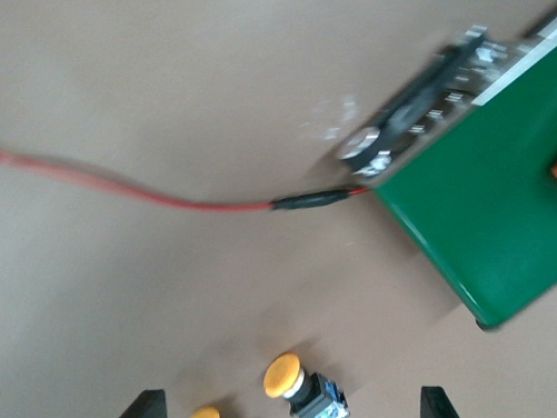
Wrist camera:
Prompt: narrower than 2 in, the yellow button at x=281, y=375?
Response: Yes.

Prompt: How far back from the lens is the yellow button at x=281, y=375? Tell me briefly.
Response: About 14.3 in.

